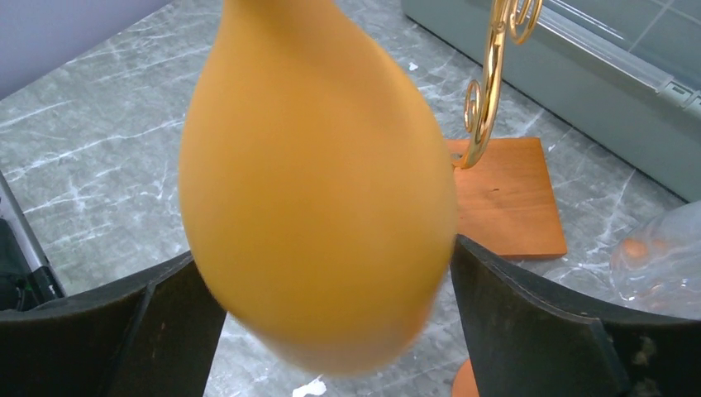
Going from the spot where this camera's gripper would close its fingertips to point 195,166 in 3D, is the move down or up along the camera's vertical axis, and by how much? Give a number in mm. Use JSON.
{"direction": "up", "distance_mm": 26}

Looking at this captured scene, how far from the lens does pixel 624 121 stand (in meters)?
0.32

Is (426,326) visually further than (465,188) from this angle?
No

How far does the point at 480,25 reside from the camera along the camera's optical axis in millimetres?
366

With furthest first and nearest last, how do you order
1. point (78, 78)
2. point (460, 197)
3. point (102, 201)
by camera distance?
point (78, 78) > point (102, 201) > point (460, 197)

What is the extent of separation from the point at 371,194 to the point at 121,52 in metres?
0.53

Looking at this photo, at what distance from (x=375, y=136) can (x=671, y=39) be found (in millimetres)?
297

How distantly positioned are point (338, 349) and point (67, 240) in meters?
0.39

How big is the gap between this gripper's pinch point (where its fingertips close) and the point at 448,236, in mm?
50

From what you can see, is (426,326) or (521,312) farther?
(426,326)

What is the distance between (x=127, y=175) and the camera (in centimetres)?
38.7

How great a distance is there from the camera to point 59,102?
0.44 m

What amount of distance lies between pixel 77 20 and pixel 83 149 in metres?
0.19

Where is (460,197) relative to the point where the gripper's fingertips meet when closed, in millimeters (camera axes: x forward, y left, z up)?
(186, -102, 18)

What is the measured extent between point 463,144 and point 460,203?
0.06 metres

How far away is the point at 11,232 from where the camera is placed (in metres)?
0.36

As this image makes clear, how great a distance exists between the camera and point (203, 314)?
115 mm

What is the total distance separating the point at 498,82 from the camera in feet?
0.61

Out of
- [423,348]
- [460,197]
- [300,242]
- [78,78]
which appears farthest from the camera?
[78,78]

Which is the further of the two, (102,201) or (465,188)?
(102,201)

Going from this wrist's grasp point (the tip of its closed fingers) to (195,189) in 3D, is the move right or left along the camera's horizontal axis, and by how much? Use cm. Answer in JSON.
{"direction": "left", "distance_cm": 3.3}

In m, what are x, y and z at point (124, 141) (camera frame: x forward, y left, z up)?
(0.406, 0.266, 0.063)

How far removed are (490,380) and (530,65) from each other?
0.34 m

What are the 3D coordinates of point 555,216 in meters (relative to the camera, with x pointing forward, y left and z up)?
(0.324, -0.181, -0.018)

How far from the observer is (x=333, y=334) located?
9.9cm

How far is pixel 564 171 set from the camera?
0.36 m

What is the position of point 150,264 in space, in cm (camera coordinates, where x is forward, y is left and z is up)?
(34.5, 20.1, -6.5)
